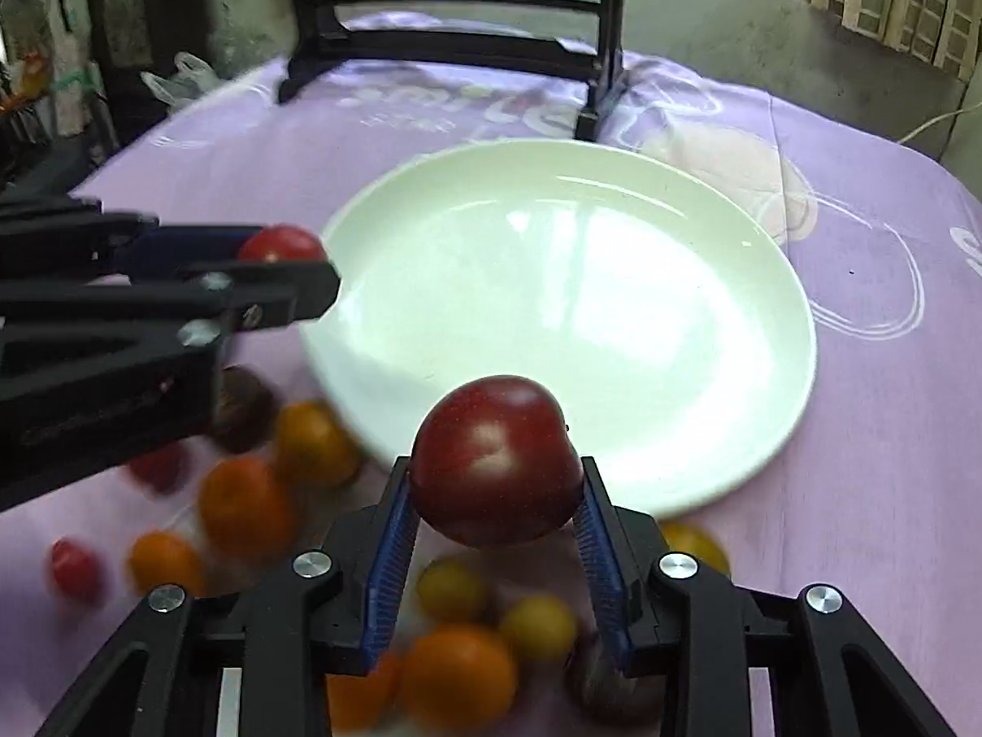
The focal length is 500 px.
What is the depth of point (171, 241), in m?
0.12
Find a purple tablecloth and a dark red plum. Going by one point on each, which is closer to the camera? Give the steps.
Purple tablecloth: at (901, 442), depth ~ 19.5 cm
Dark red plum: at (494, 462), depth ~ 10.1 cm
Depths: 10.1 < 19.5
Answer: dark red plum
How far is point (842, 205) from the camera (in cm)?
31.9
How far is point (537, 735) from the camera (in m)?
0.13
